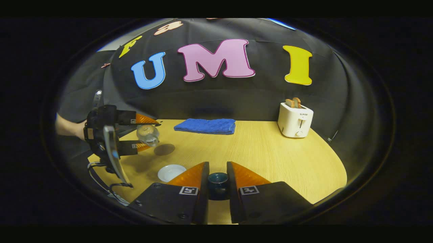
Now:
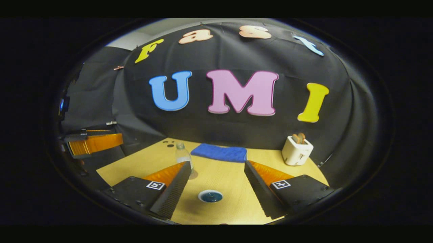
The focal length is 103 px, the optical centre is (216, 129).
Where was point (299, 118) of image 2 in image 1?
[287, 80]
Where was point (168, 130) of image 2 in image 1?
[157, 112]
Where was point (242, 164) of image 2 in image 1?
[227, 136]
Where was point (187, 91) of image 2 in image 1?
[163, 68]
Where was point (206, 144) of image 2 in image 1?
[192, 119]
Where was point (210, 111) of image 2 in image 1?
[186, 80]
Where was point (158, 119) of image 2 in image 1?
[144, 103]
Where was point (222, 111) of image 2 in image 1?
[198, 78]
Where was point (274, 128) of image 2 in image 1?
[261, 93]
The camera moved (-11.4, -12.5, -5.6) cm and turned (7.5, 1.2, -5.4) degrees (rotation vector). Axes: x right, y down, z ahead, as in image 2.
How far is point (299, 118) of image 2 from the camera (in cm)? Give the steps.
Same point in image 1: (287, 80)
Lens distortion: too large to triangulate
Depth by eye ≈ 44.7 cm
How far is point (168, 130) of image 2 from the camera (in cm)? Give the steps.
Same point in image 1: (157, 112)
Lens distortion: too large to triangulate
Depth by eye ≈ 75.8 cm
